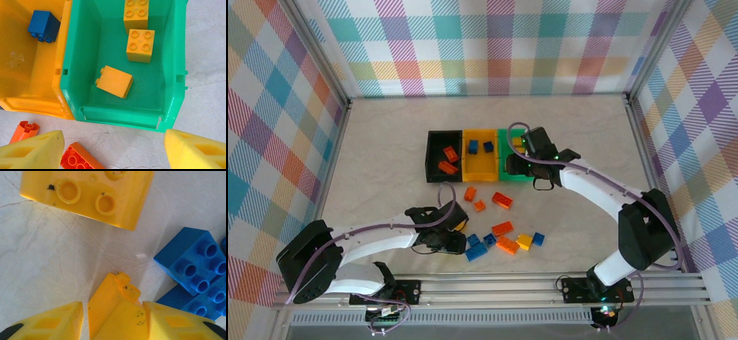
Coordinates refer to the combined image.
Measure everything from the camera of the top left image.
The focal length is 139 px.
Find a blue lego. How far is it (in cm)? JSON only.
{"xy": [44, 25], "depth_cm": 21.8}
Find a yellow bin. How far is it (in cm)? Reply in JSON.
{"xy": [35, 102], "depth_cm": 18.9}
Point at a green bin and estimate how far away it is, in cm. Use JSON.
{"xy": [120, 118], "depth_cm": 16.7}
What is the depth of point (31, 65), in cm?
24.2
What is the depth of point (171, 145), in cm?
8.3
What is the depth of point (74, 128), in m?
0.221
